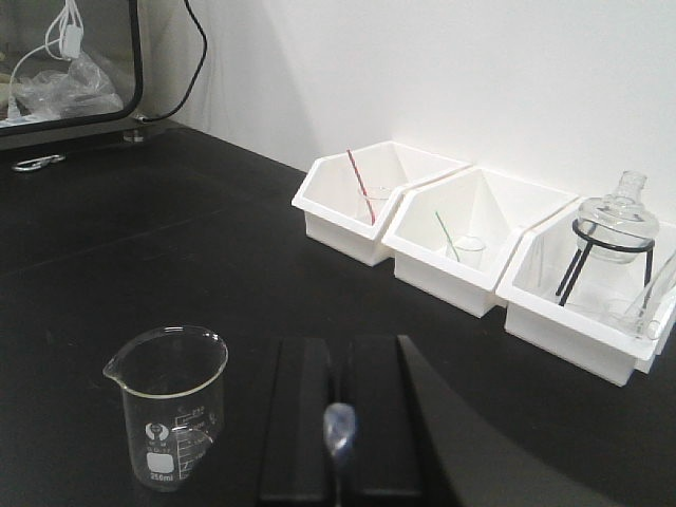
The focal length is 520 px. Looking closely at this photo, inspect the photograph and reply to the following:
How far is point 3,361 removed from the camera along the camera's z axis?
49.9 centimetres

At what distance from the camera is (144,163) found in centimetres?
103.0

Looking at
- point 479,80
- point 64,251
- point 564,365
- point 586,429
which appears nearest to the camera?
point 586,429

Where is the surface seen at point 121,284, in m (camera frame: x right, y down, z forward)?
(-0.263, 0.057, 0.633)

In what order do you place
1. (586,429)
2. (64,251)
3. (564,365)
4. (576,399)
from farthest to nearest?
1. (64,251)
2. (564,365)
3. (576,399)
4. (586,429)

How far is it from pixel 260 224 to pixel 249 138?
386 mm

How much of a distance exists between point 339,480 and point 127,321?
1.792ft

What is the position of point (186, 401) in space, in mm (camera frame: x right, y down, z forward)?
(-102, 109, 349)

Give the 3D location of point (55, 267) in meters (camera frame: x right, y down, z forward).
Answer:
(-0.356, 0.038, 0.658)

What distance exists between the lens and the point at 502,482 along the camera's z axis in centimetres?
6.7

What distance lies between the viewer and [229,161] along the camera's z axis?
108.4 cm

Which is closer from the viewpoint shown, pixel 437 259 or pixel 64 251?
pixel 437 259

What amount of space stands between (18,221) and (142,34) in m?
0.491

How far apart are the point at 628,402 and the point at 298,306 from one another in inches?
14.05

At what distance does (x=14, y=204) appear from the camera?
0.810m

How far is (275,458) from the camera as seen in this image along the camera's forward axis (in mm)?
78

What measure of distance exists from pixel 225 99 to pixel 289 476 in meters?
1.164

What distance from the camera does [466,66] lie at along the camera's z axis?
2.536 feet

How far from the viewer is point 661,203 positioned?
2.166 feet

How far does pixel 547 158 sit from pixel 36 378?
66.8cm

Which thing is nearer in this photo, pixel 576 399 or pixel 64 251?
pixel 576 399

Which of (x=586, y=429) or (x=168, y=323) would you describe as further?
(x=168, y=323)

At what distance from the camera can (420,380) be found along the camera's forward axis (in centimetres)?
9.5
